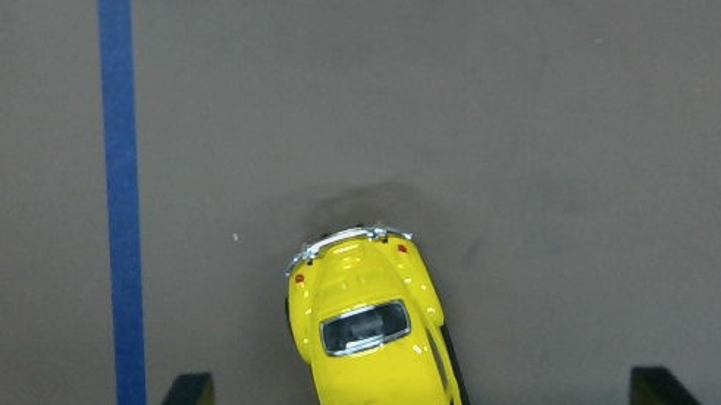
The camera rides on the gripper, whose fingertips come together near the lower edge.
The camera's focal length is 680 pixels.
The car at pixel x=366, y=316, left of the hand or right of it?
left
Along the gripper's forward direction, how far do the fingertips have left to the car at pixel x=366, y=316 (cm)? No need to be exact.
~4cm
